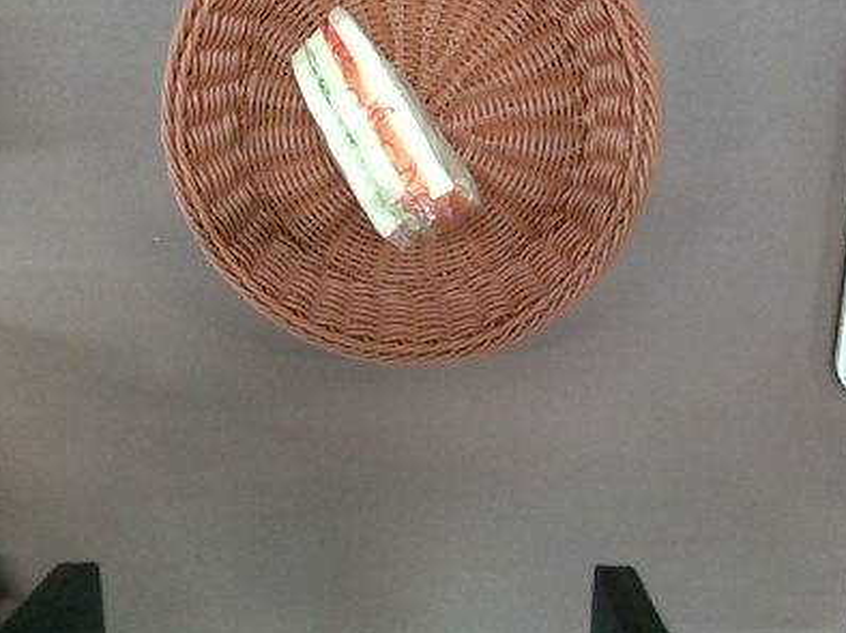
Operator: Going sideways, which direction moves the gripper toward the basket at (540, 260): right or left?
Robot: right
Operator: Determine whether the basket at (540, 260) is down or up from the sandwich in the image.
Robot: down
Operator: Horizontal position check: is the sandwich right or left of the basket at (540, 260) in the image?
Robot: left
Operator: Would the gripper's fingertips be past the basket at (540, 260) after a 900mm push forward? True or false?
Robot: true
